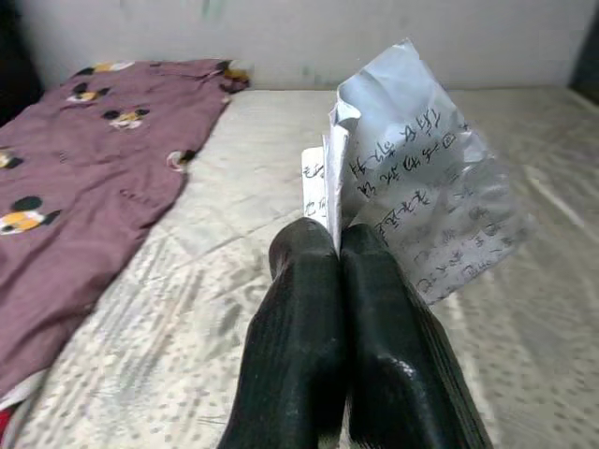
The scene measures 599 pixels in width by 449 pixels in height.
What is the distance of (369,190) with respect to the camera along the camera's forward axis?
0.106 meters

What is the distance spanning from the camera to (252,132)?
41.10 inches

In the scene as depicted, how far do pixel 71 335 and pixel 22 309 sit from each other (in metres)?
0.083

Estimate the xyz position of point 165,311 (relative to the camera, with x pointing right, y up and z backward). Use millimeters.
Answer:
(-196, -130, -564)

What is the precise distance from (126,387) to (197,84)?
1011mm

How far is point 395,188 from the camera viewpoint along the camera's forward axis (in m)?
0.108

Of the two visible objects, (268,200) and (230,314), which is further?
(268,200)

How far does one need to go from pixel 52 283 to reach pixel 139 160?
0.393 m

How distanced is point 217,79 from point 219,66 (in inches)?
2.00

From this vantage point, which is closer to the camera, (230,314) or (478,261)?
(478,261)

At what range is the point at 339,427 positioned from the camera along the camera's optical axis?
0.215 ft

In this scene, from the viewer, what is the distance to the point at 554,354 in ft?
1.588

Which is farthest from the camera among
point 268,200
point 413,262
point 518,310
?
point 268,200

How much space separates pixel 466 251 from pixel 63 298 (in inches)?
23.23

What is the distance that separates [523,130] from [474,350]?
0.732 meters

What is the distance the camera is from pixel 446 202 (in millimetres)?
113

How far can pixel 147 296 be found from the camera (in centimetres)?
59.0

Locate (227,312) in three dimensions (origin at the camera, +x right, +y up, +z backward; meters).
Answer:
(-0.102, -0.131, -0.557)

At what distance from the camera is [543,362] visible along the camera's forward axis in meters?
0.475

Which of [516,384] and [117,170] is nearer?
[516,384]

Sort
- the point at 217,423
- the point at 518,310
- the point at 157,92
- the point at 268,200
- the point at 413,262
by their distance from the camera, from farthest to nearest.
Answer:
the point at 157,92 > the point at 268,200 > the point at 518,310 > the point at 217,423 > the point at 413,262

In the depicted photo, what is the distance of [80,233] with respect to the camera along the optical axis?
688 mm

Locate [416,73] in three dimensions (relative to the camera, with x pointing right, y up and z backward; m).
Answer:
(0.031, 0.039, -0.100)
